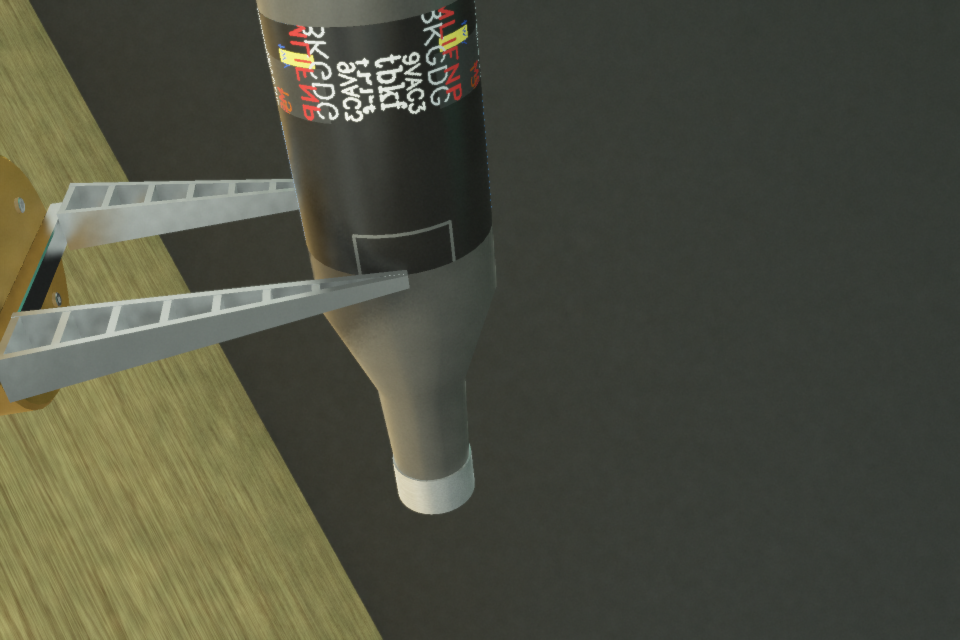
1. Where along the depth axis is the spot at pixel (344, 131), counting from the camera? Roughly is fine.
approximately 263 millimetres
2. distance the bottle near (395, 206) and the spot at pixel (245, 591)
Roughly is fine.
approximately 678 millimetres
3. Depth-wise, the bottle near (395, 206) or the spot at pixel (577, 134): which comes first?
the bottle near (395, 206)
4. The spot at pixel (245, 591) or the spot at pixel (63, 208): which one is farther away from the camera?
the spot at pixel (245, 591)
